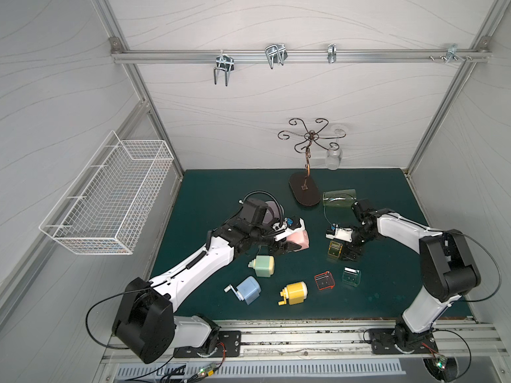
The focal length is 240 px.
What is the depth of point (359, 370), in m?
0.71
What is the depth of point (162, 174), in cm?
75.8
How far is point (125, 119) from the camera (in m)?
0.84
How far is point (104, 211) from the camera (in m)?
0.69
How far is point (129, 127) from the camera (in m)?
0.82
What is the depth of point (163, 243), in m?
0.98
